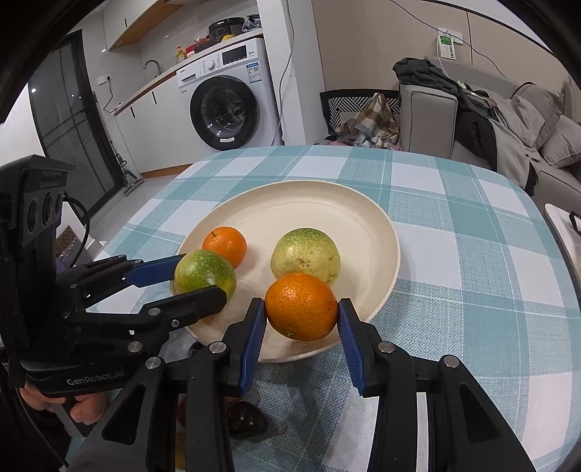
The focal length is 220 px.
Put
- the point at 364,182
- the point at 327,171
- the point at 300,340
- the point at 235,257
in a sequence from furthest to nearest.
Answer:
the point at 327,171 > the point at 364,182 > the point at 235,257 > the point at 300,340

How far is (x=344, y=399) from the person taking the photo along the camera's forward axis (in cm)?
12.2

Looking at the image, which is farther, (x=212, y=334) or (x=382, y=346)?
(x=212, y=334)

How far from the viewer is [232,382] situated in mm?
63

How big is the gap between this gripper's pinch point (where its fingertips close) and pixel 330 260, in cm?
4.6

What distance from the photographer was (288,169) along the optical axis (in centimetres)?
35.8

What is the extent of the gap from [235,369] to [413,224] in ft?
0.748

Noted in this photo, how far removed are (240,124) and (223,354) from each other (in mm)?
1534

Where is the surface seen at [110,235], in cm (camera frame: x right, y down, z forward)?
(-165.5, -13.4, 141.8)

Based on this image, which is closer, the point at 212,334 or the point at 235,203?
the point at 212,334

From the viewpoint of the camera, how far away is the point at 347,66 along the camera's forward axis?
1351 millimetres

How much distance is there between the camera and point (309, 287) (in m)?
0.120

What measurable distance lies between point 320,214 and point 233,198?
0.108 meters

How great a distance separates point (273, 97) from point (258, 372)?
134.0 centimetres

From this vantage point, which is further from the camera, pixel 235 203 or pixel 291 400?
pixel 235 203

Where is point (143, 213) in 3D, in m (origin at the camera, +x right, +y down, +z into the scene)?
(-0.301, -0.072, 0.349)

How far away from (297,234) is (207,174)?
0.340 meters

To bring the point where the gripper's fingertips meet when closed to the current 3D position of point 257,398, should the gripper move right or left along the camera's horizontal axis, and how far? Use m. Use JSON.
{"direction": "left", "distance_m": 0.031}

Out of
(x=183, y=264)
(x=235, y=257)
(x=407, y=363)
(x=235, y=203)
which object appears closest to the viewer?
(x=407, y=363)

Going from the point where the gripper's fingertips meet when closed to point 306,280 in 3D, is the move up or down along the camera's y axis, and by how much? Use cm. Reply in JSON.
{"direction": "up", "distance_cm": 2.0}

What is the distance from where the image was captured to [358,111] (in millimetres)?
1523

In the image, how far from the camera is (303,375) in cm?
13.9

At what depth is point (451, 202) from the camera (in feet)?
0.798

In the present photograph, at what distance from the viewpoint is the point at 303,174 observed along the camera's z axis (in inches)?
13.11

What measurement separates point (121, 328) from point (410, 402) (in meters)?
0.133

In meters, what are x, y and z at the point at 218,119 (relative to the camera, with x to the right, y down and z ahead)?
(-0.585, -0.940, 1.312)

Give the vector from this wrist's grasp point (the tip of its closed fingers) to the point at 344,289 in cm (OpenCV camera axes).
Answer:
(3.6, -0.4, 5.0)
